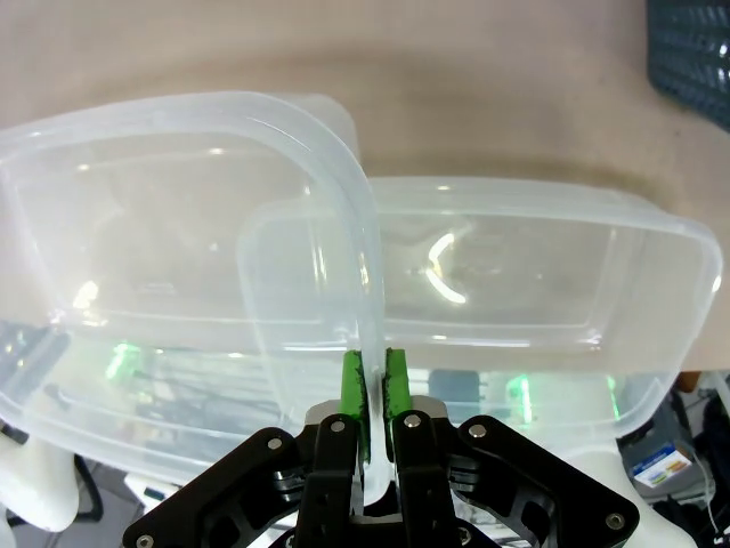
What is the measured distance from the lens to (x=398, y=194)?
308mm

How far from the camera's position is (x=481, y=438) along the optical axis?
9.8 centimetres

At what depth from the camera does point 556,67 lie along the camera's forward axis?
0.803 feet

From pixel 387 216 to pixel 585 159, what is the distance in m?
0.17

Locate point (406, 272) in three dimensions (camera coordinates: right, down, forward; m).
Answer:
(0.035, -0.009, 0.358)

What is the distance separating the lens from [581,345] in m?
0.38

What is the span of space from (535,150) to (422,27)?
12.2 centimetres

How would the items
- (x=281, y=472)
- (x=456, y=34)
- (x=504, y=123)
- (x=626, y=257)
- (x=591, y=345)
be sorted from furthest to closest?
(x=591, y=345) > (x=626, y=257) > (x=504, y=123) > (x=456, y=34) > (x=281, y=472)

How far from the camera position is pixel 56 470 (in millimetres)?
449

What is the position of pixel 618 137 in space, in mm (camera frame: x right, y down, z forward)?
(194, -111, 263)

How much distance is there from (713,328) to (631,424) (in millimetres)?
169

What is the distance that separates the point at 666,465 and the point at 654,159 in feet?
4.86

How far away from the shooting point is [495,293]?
357 mm

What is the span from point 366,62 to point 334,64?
23mm

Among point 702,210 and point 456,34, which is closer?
point 456,34

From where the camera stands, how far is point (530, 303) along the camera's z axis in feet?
1.17

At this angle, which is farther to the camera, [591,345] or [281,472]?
[591,345]

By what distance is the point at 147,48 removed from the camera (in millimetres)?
270

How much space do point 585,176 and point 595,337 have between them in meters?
0.17

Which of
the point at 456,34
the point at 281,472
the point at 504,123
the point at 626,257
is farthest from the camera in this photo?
the point at 626,257

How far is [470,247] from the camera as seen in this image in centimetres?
33.6

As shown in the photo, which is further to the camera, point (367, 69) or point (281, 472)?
point (367, 69)

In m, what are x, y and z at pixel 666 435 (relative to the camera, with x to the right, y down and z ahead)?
(1.104, 0.559, 1.161)
